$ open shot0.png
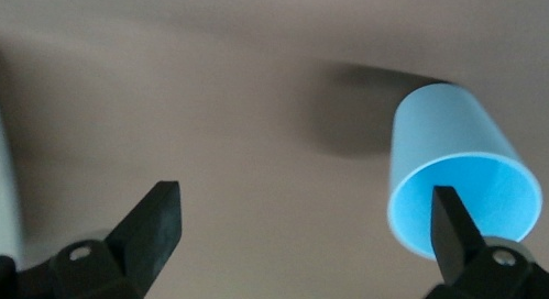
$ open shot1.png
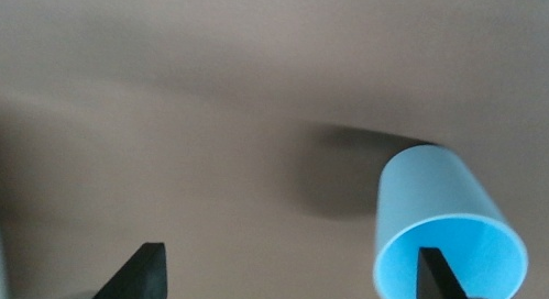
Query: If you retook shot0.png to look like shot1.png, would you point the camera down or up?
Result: Up.
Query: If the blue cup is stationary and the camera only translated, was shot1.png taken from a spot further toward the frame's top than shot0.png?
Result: Yes.
